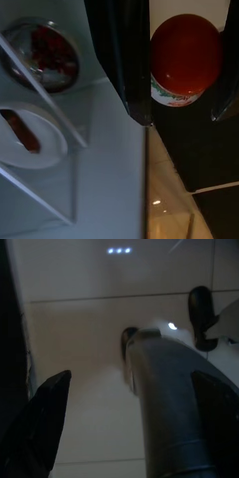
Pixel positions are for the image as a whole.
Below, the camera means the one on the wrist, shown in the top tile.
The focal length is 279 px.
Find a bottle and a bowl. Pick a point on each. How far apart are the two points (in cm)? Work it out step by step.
Bottle: at (184, 56), depth ≈ 8.1 cm
Bowl: at (40, 47), depth ≈ 55.3 cm
Difference in the image plane ≈ 30.8 cm
Depth difference = 55.3 - 8.1 = 47.2 cm
Straight-line distance = √(difference in the image plane² + depth difference²) = √(30.8² + 47.2²) = 56.4 cm
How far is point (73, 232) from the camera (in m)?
0.488
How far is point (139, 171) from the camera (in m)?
0.516
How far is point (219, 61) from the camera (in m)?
0.085
